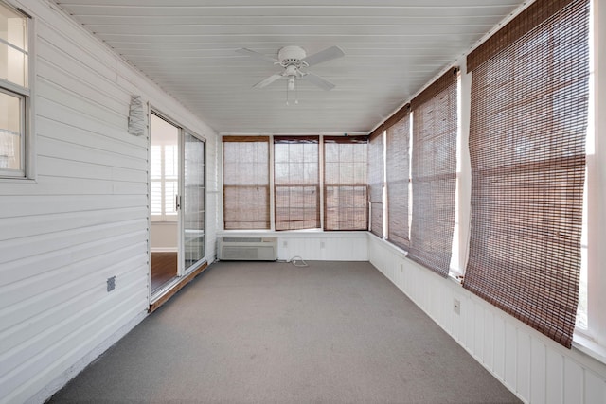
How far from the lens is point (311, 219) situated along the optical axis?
206 inches

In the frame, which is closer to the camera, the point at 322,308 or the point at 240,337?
the point at 240,337

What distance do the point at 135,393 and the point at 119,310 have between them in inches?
35.9

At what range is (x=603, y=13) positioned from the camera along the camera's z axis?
4.10ft

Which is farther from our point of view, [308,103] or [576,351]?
[308,103]

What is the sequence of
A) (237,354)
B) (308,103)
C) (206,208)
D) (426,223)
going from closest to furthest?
(237,354)
(426,223)
(308,103)
(206,208)

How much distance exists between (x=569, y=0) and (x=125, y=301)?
3.84 meters

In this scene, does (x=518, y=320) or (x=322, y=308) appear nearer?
(x=518, y=320)

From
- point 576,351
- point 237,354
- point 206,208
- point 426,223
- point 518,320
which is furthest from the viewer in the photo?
point 206,208

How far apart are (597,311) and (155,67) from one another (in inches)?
146

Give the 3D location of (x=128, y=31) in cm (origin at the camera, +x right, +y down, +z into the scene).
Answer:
(-136, -133, 203)

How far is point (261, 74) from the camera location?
2.67 m

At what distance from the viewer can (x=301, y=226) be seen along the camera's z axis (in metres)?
5.21

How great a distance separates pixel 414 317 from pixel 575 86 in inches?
91.9

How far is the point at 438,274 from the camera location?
2.49m

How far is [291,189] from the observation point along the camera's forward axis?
5.22 metres

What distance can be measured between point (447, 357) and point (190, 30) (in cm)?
327

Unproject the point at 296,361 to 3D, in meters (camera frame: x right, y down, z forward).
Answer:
(-0.05, 1.25, 2.04)

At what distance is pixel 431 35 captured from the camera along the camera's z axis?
206 centimetres

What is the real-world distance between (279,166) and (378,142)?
193 centimetres

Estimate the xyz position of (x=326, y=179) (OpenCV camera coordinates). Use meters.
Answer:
(0.46, -0.45, 5.18)

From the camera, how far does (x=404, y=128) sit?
347cm

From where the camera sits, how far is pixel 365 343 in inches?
89.7
